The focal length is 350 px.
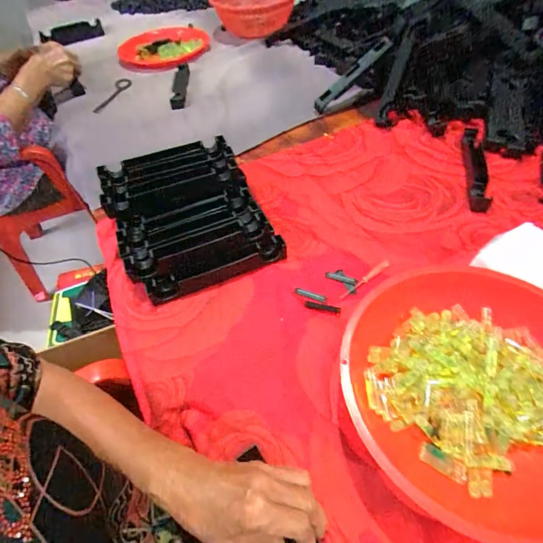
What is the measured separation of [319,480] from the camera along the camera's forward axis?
342 millimetres

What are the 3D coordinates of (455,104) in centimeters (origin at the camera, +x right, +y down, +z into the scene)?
(35.3, -32.1, 67.9)

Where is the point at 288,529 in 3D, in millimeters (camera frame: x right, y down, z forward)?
(13, 197, 270)

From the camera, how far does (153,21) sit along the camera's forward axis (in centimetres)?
134.6

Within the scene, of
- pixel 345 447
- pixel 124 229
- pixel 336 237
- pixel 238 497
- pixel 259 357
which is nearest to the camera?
pixel 238 497

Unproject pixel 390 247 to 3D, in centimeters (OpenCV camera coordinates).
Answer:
(17.2, -3.4, 50.8)

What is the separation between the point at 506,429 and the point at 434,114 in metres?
0.582

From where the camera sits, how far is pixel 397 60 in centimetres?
70.1

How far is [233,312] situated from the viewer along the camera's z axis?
0.456 meters

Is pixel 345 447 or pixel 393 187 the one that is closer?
pixel 345 447

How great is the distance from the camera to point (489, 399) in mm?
350

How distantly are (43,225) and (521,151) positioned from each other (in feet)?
5.373

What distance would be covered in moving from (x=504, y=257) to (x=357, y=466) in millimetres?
285

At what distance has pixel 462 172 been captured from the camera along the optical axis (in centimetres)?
59.4

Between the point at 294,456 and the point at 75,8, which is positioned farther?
the point at 75,8

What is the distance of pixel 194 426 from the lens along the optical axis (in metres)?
0.378

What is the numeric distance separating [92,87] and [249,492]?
42.80 inches

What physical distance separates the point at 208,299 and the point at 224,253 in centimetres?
6.5

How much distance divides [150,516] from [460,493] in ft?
0.902

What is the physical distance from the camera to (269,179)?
618 millimetres

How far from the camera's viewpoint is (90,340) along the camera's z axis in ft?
2.653

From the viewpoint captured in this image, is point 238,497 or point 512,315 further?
point 512,315

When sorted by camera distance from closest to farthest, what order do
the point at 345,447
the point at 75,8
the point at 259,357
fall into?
the point at 345,447
the point at 259,357
the point at 75,8
